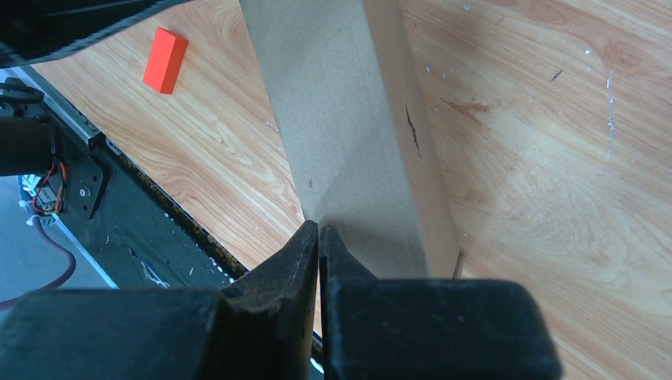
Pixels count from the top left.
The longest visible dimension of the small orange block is 5.0 cm.
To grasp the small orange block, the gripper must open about 2.7 cm.
